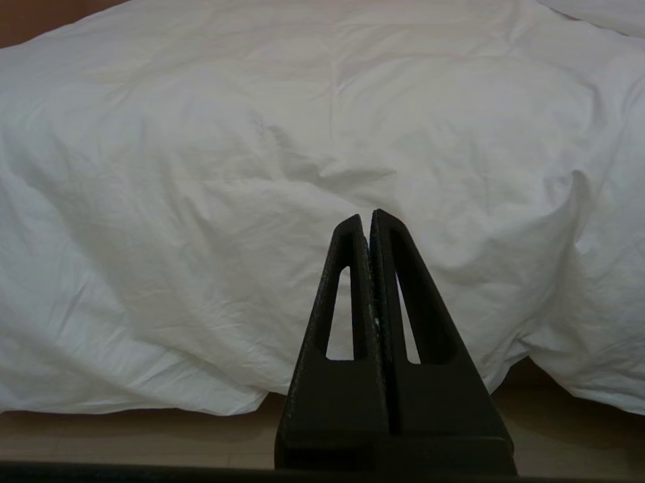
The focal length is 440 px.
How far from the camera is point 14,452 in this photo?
2.677ft

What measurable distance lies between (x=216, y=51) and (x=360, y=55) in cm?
23.9

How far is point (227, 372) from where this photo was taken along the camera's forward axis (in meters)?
0.602

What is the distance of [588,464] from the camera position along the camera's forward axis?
752 mm

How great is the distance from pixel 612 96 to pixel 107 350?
718 millimetres

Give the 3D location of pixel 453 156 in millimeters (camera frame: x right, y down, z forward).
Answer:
(154, -99, 513)

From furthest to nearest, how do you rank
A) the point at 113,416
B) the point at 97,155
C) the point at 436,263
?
the point at 113,416, the point at 97,155, the point at 436,263

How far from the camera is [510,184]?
501mm

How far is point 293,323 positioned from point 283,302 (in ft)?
0.104

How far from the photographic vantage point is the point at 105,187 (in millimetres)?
540

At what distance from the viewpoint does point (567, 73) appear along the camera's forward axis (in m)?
0.577

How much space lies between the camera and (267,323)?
0.567m

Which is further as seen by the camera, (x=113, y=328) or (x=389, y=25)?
(x=389, y=25)

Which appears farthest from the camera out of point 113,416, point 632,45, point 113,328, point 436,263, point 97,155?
point 113,416

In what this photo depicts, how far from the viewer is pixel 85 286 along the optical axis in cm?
57.8

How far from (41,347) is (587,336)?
2.328 feet

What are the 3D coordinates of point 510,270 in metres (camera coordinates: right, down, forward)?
(0.221, 0.034, 0.510)

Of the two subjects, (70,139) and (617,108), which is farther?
(70,139)

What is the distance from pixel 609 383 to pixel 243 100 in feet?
2.004

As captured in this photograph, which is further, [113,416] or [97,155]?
[113,416]

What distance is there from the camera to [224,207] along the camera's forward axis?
52.8cm

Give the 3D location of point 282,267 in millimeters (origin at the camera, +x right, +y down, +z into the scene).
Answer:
(-48, 33, 541)

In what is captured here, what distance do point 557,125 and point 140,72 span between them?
579 millimetres
